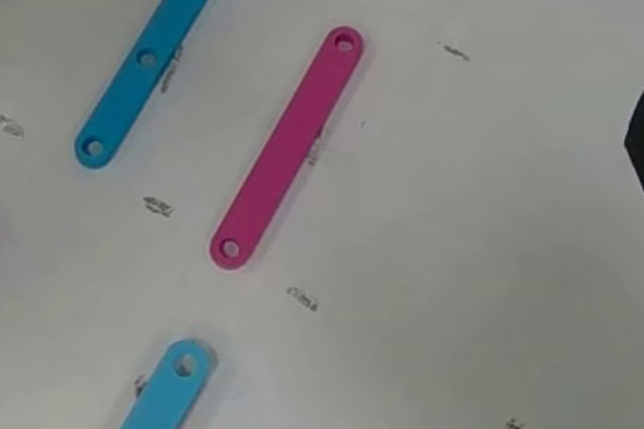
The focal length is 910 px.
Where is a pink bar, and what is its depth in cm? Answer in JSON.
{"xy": [298, 129], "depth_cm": 41.6}
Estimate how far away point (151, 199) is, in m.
0.417
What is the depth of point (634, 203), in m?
0.400
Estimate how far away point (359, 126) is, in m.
0.422
